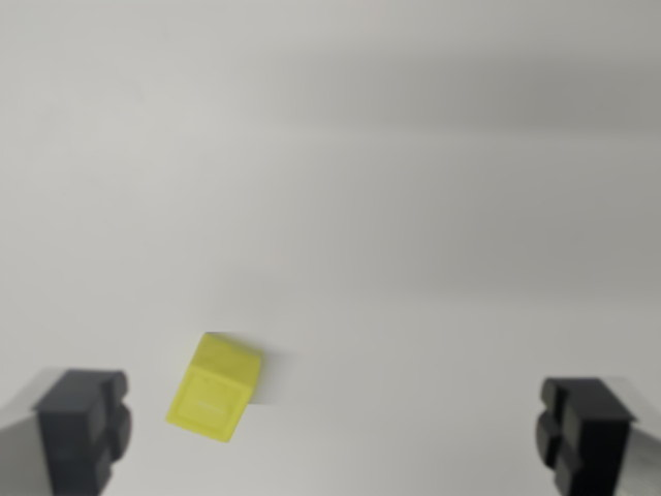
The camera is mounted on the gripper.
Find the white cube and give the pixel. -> The camera can't see the white cube from here.
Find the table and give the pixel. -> (340, 154)
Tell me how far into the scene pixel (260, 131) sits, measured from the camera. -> about 404 millimetres
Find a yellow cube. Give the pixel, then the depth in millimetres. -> (214, 388), 412 millimetres
